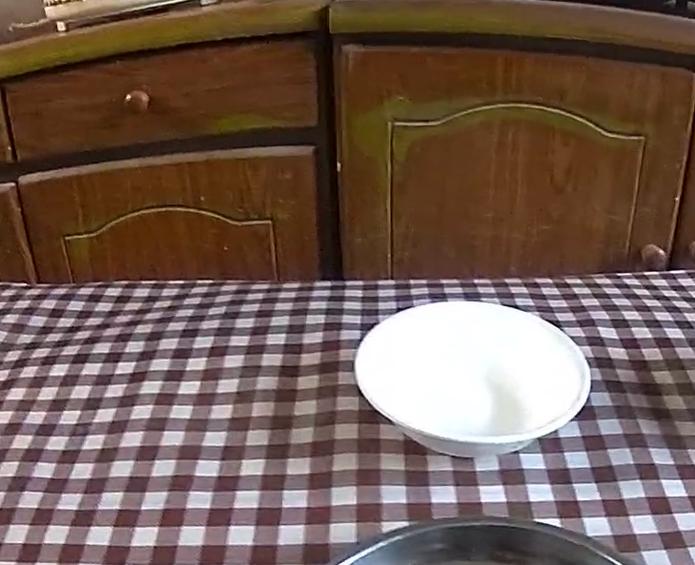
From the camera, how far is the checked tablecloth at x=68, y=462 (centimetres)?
Approximately 47.0cm
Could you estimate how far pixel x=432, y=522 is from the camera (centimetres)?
Approximately 36.4cm
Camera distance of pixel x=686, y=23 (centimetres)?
Approximately 64.6cm
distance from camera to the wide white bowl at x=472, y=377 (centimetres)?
Approximately 50.4cm
